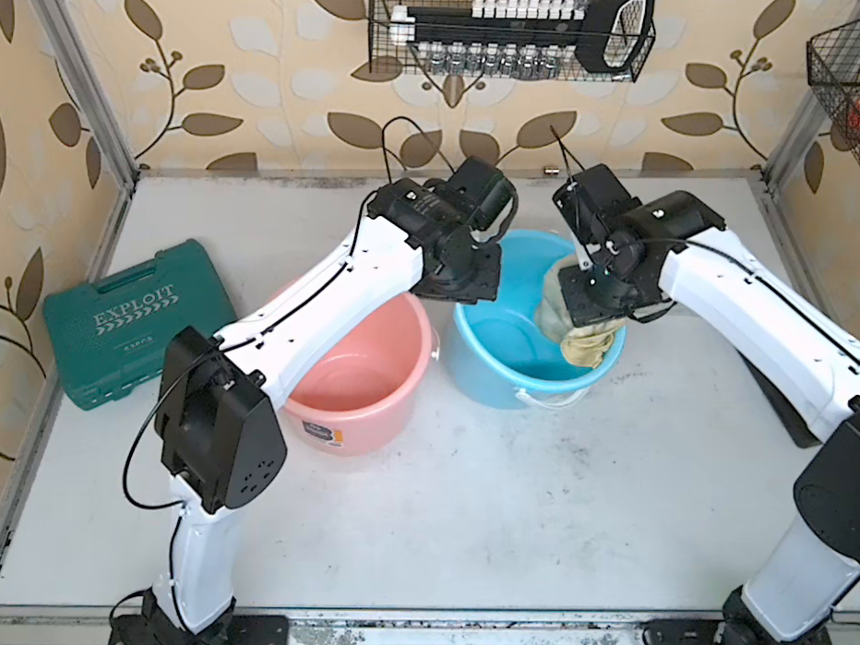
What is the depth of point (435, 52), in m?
0.88
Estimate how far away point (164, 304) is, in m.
0.99
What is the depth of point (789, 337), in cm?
50.2
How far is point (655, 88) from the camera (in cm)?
112.4
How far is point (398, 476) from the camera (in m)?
0.88
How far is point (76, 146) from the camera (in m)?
1.11
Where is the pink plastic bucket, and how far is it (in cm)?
(359, 401), 76.2 cm
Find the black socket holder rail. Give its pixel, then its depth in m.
(612, 24), 0.850 m
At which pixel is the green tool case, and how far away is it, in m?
(109, 336), 0.961 m
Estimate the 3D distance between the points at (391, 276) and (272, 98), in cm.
66.9
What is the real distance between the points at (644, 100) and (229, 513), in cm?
93.6
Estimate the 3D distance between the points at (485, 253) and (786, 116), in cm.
73.2
